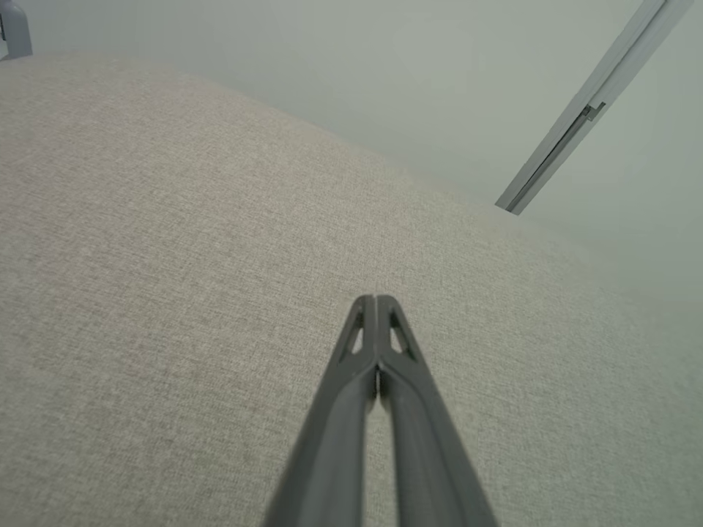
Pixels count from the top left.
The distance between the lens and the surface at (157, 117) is 0.306 meters.
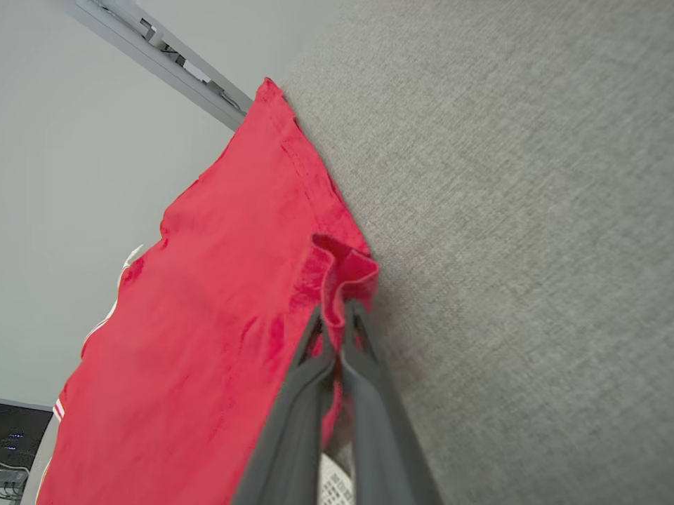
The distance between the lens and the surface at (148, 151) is 0.615 meters.
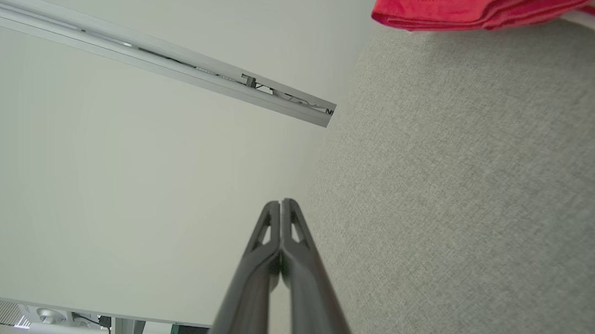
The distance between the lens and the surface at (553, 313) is 0.113 meters.
